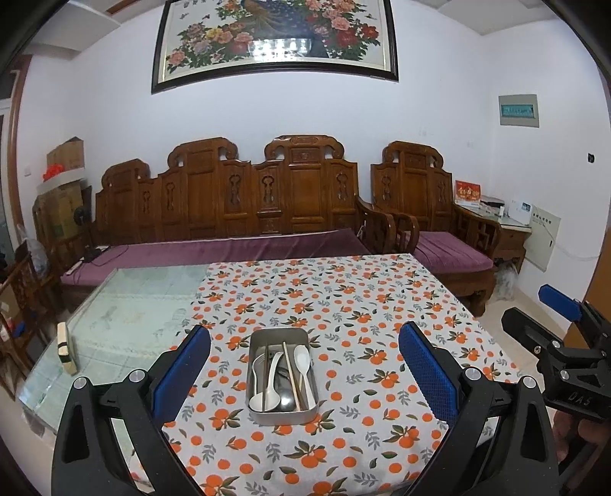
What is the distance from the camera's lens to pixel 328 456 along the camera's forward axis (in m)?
0.28

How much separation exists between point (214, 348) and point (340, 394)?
1.004 feet

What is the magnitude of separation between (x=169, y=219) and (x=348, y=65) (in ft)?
5.48

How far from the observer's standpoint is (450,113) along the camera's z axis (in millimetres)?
1353

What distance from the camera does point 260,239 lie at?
1.43 meters

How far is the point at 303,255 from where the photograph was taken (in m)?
1.22

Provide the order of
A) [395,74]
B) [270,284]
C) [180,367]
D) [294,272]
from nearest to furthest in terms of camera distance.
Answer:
[180,367] → [270,284] → [294,272] → [395,74]

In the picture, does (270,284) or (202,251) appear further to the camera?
(202,251)

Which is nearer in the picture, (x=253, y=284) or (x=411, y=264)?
(x=253, y=284)

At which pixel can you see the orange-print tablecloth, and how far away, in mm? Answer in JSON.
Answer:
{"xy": [363, 305], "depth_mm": 655}

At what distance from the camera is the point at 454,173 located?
1.52m

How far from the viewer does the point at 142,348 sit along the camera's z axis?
1.551 ft

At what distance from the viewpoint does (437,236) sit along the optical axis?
1458 mm

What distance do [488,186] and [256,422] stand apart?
236.5 cm

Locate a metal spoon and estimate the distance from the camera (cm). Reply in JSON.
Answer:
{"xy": [285, 401], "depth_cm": 38.0}

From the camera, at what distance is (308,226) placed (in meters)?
1.53

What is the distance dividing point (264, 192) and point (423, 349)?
150.0 cm

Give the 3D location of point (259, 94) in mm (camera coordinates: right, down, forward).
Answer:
(-306, -1108, 1266)

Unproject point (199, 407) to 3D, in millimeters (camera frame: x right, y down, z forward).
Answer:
(-203, 283, 352)
